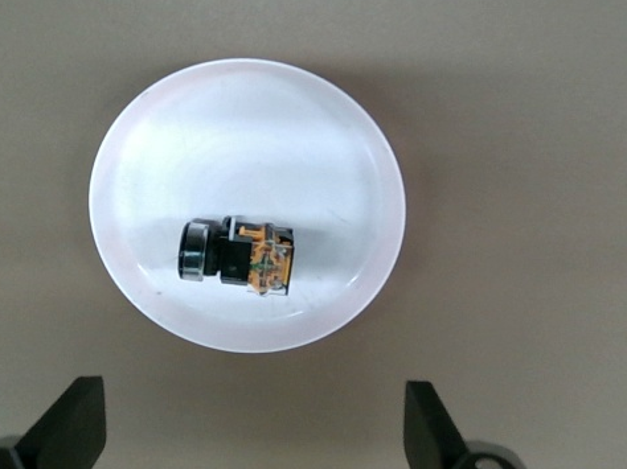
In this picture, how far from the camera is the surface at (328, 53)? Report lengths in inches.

~11.2 inches

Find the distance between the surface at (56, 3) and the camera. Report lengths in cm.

~26.9 centimetres

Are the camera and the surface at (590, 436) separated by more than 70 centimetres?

Nope

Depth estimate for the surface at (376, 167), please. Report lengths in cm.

~30.3 centimetres

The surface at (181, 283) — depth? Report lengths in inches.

~13.1 inches

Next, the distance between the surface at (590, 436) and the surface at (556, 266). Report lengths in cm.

~14.5 centimetres

